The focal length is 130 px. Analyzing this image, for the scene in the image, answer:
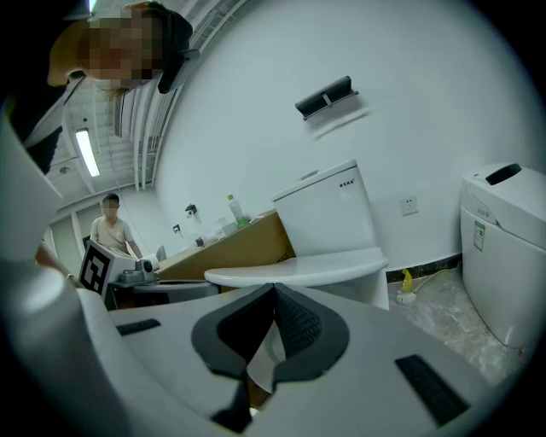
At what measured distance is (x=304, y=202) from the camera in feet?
1.55

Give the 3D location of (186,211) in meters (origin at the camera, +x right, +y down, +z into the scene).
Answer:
(-1.187, -0.122, 1.546)

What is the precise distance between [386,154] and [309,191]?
42.4cm

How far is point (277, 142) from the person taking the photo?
696 millimetres

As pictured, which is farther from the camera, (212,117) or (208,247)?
(212,117)

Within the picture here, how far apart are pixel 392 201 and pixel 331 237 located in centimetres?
37.8

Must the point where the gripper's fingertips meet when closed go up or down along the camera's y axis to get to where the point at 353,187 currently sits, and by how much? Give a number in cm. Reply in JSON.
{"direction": "up", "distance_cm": 15.6}

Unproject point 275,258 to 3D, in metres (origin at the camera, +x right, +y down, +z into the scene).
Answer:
(0.003, 0.159, 0.529)

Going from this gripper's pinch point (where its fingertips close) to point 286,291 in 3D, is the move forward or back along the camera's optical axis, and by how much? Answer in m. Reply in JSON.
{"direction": "back", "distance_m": 0.018}

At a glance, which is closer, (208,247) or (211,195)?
(208,247)

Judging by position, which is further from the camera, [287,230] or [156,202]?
[156,202]

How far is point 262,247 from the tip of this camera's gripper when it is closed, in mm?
387

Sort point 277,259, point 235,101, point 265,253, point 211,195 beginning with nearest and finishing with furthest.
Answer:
point 265,253 → point 277,259 → point 235,101 → point 211,195

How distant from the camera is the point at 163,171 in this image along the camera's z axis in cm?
194.6

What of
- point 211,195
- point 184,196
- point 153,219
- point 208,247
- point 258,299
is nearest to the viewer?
point 258,299

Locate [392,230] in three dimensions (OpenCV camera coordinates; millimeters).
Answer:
(592, 49, 511)

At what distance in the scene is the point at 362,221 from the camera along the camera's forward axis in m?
0.38

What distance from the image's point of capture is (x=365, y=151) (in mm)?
482

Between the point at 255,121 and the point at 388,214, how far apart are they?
94.0 cm

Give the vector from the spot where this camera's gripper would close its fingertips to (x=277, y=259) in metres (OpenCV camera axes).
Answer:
(0.021, 0.113, 0.434)

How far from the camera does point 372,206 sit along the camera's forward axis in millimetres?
541

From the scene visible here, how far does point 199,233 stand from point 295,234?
1.68m

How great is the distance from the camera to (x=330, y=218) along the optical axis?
0.43m

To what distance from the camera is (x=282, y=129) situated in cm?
65.0

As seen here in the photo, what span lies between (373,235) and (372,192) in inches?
10.96

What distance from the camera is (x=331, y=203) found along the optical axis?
1.365 feet

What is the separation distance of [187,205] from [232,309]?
6.729 ft
